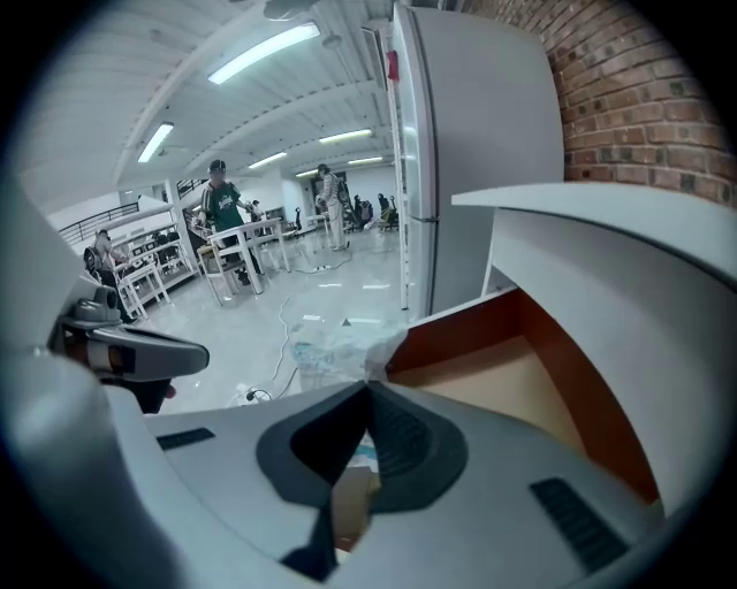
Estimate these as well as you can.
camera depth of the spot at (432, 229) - 0.49 m
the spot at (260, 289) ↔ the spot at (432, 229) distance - 1.95 m
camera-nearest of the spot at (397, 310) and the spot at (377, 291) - the spot at (397, 310)
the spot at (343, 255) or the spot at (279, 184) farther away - the spot at (279, 184)
